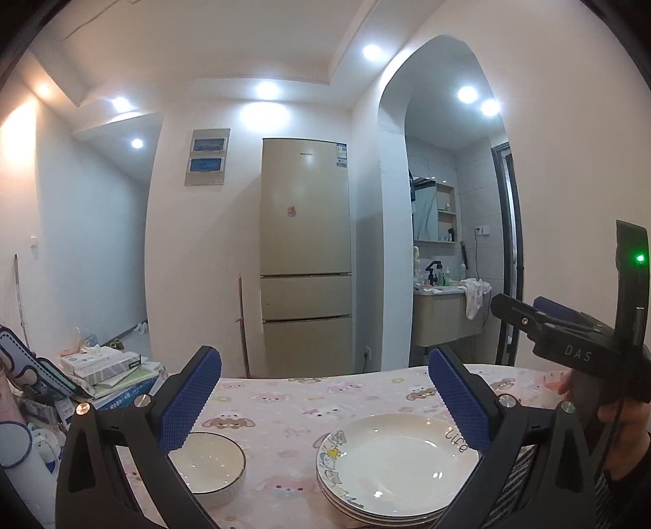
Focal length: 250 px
**Question:** Pixel <232, 438> — depth? Roughly is fine.
**Answer:** 0.3m, roughly.

**Question:** pixel <387, 274> further than 0.76m from cam
(yes/no)
**Answer:** Yes.

**Question:** Measure how far pixel <444, 368> and pixel <228, 146> are from each other. Roughly is fine.
**Answer:** They're about 2.1m apart.

**Question:** How much larger is the depth of pixel <178, 254> than that of pixel <444, 368>? Roughly is fine.
**Answer:** The gap is 1.5m.

**Question:** Can you tell how far pixel <232, 231> is from the camera? Roughly is fine.
**Answer:** I'd estimate 1.7m.

**Question:** Please tell me the depth of pixel <228, 146> as seen from the camera. Roughly is fine.
**Answer:** Estimated at 1.7m.

